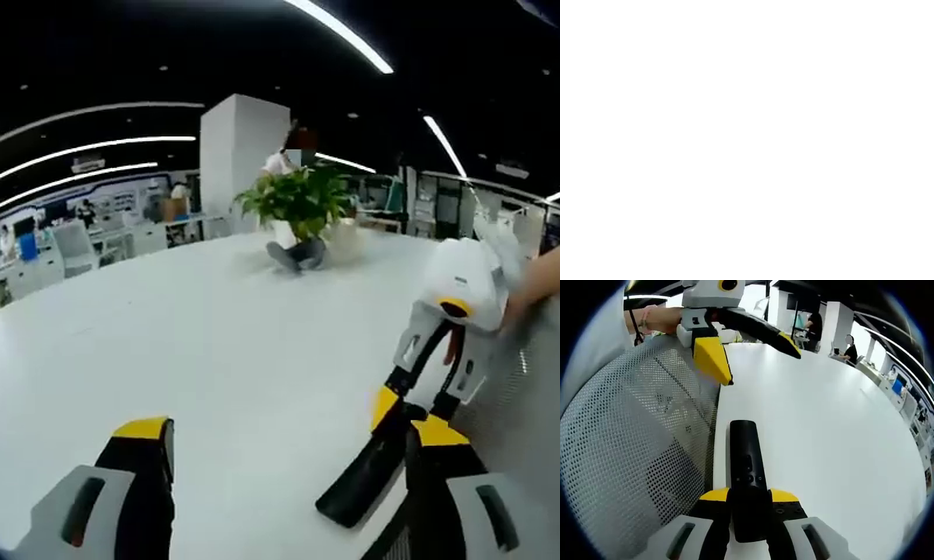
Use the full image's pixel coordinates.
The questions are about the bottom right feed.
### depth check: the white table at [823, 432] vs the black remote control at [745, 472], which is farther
white table

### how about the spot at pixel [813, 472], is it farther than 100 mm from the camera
yes

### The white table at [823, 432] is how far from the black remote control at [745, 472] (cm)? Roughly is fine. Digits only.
15

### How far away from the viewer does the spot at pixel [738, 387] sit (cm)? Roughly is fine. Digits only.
26

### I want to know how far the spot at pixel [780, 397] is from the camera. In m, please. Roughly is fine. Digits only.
0.24

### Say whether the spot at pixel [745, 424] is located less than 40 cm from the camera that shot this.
yes

